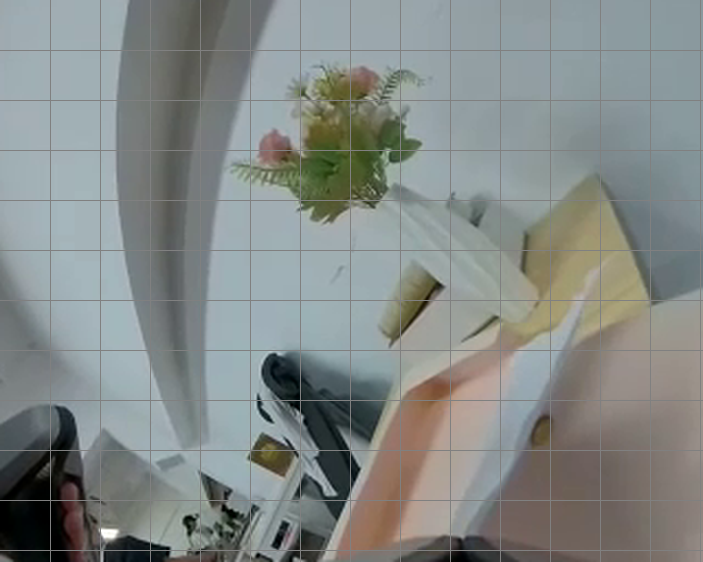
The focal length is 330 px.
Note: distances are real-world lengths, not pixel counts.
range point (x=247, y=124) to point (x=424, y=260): 21.6 inches
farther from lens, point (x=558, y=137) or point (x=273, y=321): point (x=273, y=321)
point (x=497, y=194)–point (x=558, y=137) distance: 5.6 inches
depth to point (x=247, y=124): 28.5 inches
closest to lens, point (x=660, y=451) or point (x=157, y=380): point (x=660, y=451)
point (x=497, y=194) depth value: 22.1 inches
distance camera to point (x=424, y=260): 15.0 inches
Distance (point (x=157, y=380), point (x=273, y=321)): 32.4 inches
